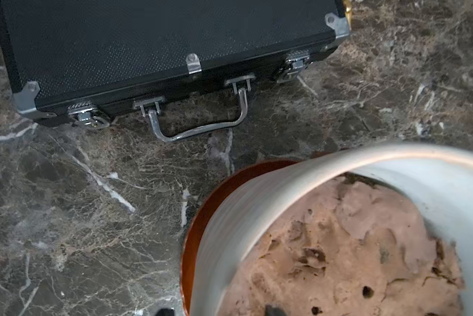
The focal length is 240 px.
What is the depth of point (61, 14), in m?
0.20
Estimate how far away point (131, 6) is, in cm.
20.7
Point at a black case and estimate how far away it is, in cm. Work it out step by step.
Pixel: (113, 44)
Endpoints: (2, 51), (332, 51)
Size in pixels = 332 - 2 = 330 px
Actual size: about 29.6 cm
Depth = focal length * actual size / size in pixels = 240 * 29.6 / 330 = 21.5 cm
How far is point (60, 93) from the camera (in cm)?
20.1
